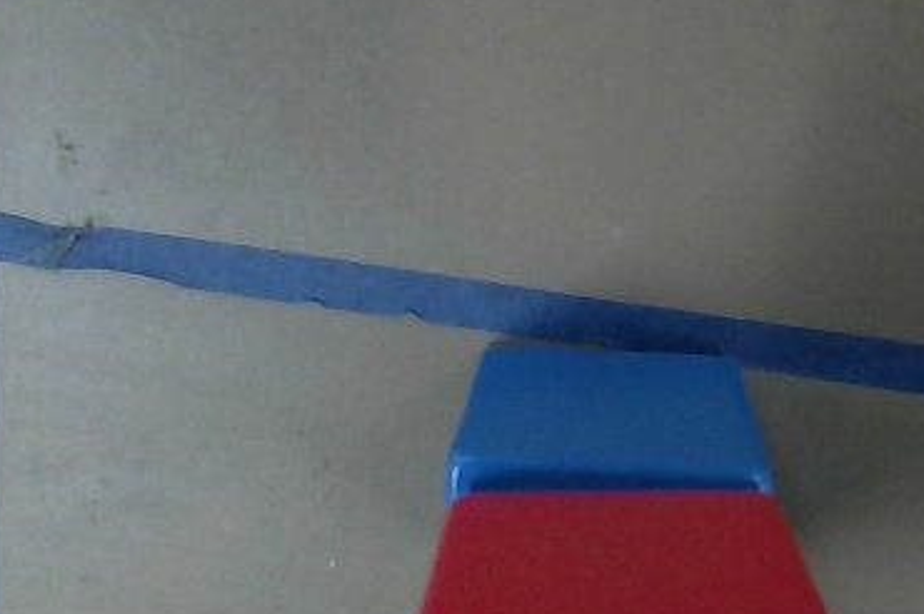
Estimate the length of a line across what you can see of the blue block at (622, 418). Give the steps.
Physical span: about 4.8 cm
Edges: (461, 422), (751, 415)
Span in the image = sqrt((751 - 461)^2 + (422 - 415)^2) = 290 px
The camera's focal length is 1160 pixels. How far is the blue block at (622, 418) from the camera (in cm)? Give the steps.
Depth = focal length * physical span / span in the image = 1160 * 4.8 / 290 = 19.2 cm
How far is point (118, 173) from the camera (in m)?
0.21
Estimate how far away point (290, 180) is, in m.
0.21
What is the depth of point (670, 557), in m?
0.15
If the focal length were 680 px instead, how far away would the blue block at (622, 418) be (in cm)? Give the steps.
Depth = focal length * physical span / span in the image = 680 * 4.8 / 290 = 11.3 cm
